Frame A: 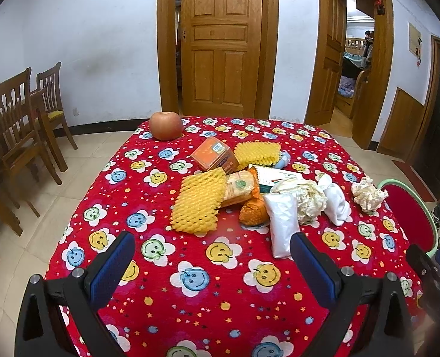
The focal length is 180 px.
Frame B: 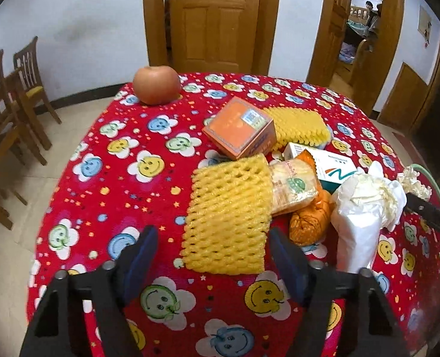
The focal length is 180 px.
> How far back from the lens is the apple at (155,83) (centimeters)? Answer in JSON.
{"answer_cm": 22.8}
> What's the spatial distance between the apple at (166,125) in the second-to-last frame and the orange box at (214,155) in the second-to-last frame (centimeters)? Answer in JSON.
{"answer_cm": 17.7}
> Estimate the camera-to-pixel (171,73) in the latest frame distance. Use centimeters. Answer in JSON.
{"answer_cm": 23.8}
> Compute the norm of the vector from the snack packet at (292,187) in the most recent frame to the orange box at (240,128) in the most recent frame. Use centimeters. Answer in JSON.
{"answer_cm": 6.0}
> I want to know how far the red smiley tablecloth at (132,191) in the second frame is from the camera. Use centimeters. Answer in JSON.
{"answer_cm": 15.7}
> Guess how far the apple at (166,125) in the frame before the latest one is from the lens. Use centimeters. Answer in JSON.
{"answer_cm": 36.2}
